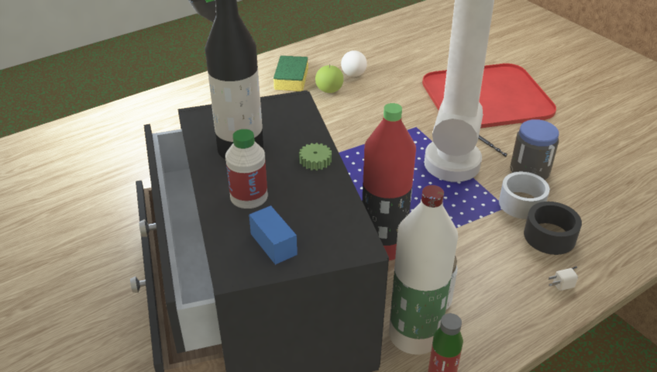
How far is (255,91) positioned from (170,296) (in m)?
0.336

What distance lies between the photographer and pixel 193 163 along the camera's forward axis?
1.110 m

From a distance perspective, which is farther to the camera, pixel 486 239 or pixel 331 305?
pixel 486 239

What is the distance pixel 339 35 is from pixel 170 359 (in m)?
1.200

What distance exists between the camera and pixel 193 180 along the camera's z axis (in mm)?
1075

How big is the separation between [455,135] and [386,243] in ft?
0.964

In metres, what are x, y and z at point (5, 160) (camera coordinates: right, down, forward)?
(-0.715, -0.057, 1.526)

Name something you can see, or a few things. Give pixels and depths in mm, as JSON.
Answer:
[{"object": "sponge", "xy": [290, 73], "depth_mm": 1742}, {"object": "gear", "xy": [315, 156], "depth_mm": 1097}, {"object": "bottle", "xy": [446, 345], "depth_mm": 1012}, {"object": "jar", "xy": [535, 148], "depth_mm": 1409}]

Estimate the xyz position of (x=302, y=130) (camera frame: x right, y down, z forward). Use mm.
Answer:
(-44, -95, 1180)

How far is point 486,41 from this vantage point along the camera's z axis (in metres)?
1.297

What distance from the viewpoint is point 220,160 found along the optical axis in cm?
111.5

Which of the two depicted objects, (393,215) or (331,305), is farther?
(393,215)

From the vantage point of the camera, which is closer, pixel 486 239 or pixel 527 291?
pixel 527 291

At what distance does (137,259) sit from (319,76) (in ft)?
2.195

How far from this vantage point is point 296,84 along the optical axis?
1732mm

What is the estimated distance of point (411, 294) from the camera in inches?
41.04

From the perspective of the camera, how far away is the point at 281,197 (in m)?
1.046

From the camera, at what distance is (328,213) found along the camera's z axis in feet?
3.339
